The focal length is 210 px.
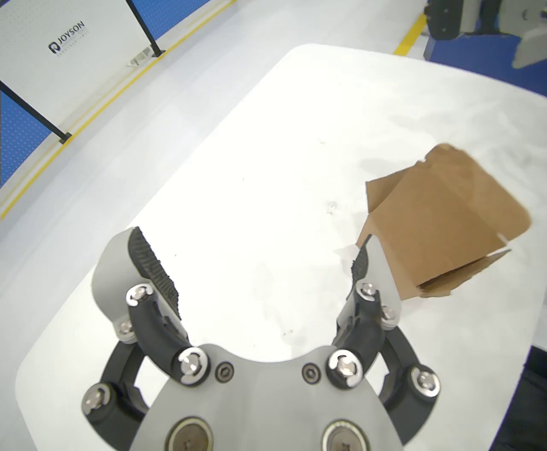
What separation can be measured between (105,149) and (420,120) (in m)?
2.167

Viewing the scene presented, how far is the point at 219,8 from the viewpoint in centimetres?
236.8

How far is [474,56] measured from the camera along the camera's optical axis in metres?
0.646

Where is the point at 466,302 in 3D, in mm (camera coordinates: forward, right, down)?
(227, 239, 86)

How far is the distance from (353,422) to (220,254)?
292 mm

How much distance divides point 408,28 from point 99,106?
293.7 centimetres

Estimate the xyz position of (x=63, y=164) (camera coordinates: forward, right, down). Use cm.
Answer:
(174.1, -184.4, -59.4)

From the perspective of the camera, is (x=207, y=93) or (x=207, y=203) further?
(x=207, y=93)

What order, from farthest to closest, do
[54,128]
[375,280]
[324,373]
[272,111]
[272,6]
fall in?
[272,6]
[54,128]
[272,111]
[375,280]
[324,373]

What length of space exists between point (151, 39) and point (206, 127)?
1611 mm

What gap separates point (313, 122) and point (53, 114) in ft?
8.615

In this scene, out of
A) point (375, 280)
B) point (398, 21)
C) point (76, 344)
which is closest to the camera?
point (375, 280)

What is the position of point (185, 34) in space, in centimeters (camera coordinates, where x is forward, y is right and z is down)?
(225.2, -94.2, -229.0)

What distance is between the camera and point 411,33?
144.3 centimetres

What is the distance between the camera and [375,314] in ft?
0.253

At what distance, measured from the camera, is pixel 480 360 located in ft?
0.656

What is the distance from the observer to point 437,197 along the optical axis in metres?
0.144

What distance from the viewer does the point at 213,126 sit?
147.5cm

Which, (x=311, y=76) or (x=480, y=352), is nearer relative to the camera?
(x=480, y=352)

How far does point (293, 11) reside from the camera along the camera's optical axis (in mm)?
1921

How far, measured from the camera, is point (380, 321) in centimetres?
7.6

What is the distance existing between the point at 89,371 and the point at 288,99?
617 mm

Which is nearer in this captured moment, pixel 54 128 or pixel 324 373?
pixel 324 373
